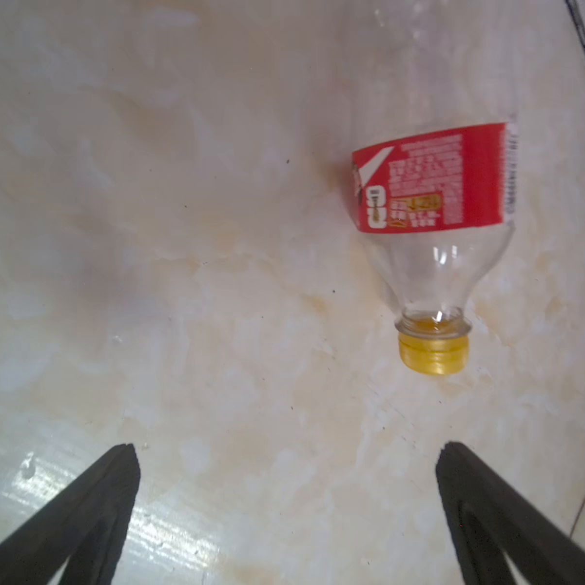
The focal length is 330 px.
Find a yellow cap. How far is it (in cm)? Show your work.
Position in the image: (431, 356)
Endpoints: (432, 374), (433, 339)
Size in pixels = √((433 − 432)² + (374 − 339)²) = 35 px
True size ≈ 1.6 cm
Depth = focal length × true size / size in pixels = 330 × 1.6 / 35 = 15.1 cm
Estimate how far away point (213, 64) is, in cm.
12.8
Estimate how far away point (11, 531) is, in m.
0.124
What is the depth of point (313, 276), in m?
0.158
